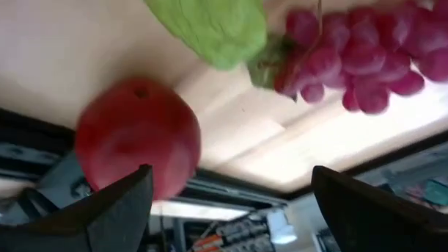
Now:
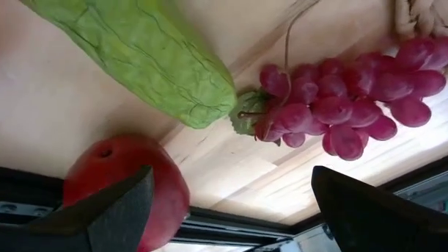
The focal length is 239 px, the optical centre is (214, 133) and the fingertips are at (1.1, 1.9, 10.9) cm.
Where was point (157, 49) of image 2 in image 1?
out of view
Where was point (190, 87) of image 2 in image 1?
[222, 16]
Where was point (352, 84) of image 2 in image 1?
[385, 34]
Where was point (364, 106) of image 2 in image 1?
[394, 58]
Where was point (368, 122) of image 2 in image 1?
[396, 75]
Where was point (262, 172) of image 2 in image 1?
[270, 134]
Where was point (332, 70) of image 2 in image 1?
[364, 17]
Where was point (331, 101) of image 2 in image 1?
[363, 49]
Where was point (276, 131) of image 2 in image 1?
[298, 82]
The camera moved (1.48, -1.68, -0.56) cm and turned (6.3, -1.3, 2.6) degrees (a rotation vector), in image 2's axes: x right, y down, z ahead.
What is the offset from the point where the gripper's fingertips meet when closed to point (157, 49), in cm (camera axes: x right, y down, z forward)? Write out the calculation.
In image 1: out of view, so can't triangulate
Depth ~ 9.2 cm
Right of the camera = (x - centre x) * depth / focal length = (157 - 214) * 9.2 / 239 = -2.2 cm
Down from the camera = (y - centre y) * depth / focal length = (49 - 133) * 9.2 / 239 = -3.2 cm
From the fingertips = (right, down, depth) - fingertips = (-2.2, -3.2, 9.2) - (1.1, 1.9, 10.9) = (-3.3, -5.1, -1.7) cm
Between the fingers? no
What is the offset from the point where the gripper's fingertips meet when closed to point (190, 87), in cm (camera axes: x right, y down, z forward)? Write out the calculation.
In image 1: (222, 16)
Lens distortion: small
Without the rotation = (222, 16) rotated by (-6.3, 1.3, -2.6) degrees = (222, 47)
Disparity in y = 47 - 87 = -40 px
Pixels from centre = 47 - 133 = -86 px
Depth = (focal length * move down - pixels from centre * move ahead) / disparity = (239 * (-1.68) - (-86) * (-0.56)) / (-40) = (-401.52 - 48.16) / (-40) = -449.68 / (-40) = 11.2 cm
Right of the camera = (x - centre x) * depth / focal length = (190 - 214) * 11.2 / 239 = -1.1 cm
Down from the camera = (y - centre y) * depth / focal length = (87 - 133) * 11.2 / 239 = -2.2 cm
From the fingertips = (right, down, depth) - fingertips = (-1.1, -2.2, 11.2) - (1.1, 1.9, 10.9) = (-2.2, -4.1, 0.3) cm
Between the fingers? no
